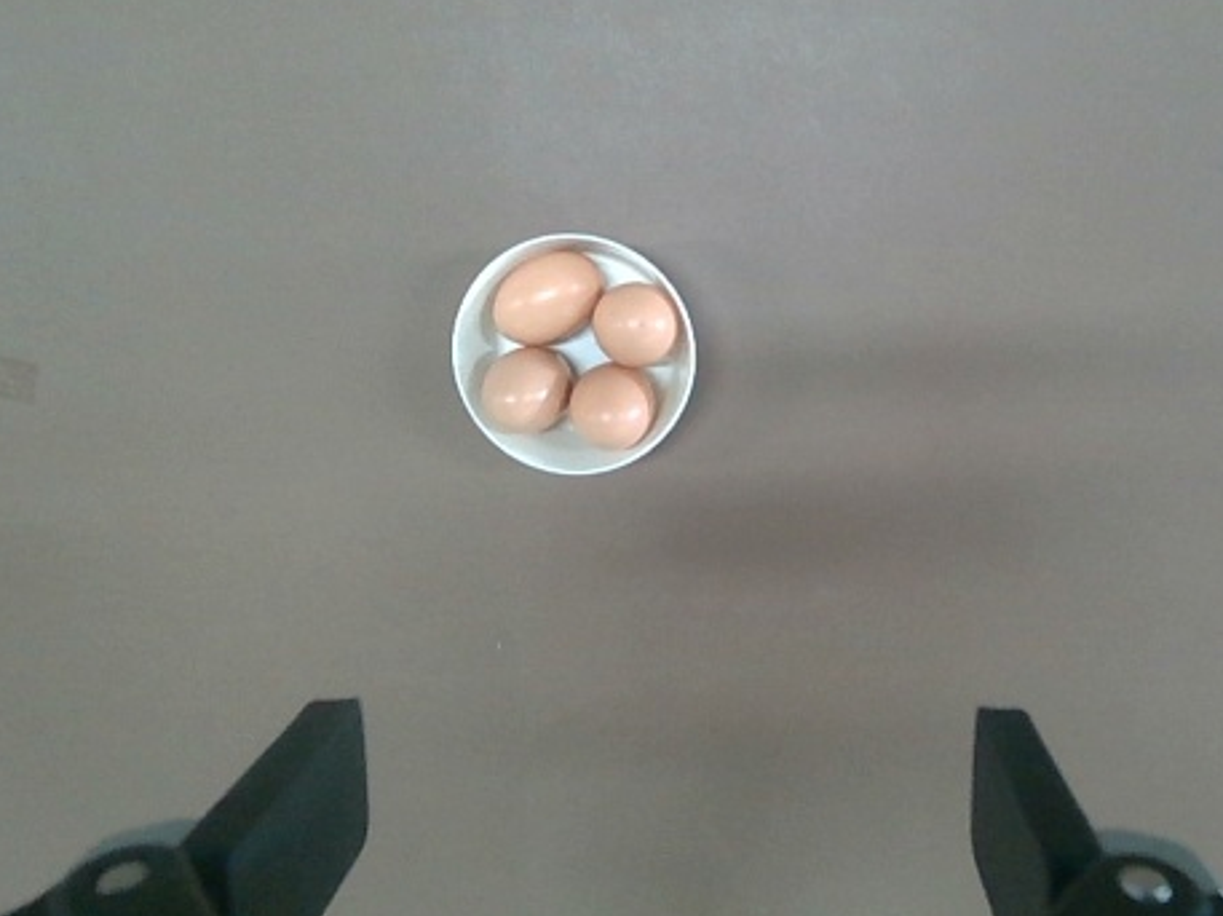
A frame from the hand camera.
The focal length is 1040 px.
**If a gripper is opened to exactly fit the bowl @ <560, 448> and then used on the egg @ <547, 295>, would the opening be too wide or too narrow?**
too wide

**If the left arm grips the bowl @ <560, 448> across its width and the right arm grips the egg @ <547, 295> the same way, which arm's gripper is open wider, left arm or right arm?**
left arm

